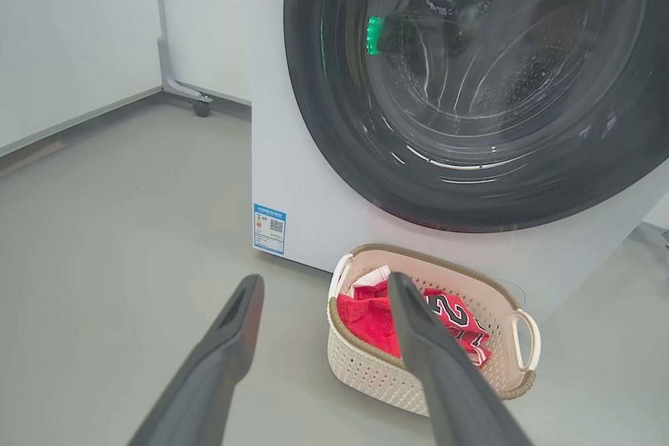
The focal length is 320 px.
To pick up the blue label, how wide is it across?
About 7 centimeters, judging by the image.
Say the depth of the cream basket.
Maybe 46 centimeters.
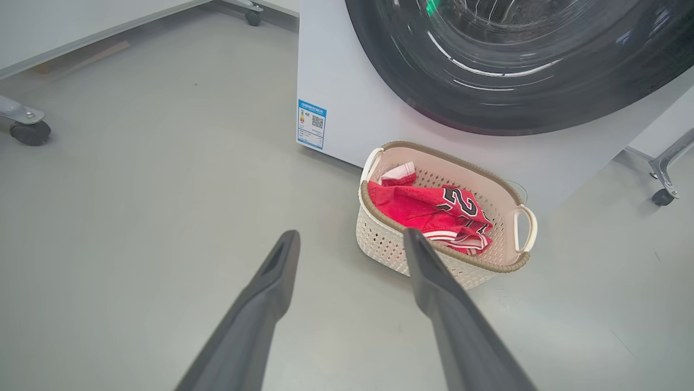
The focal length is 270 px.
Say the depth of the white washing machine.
Maybe 51 centimeters.
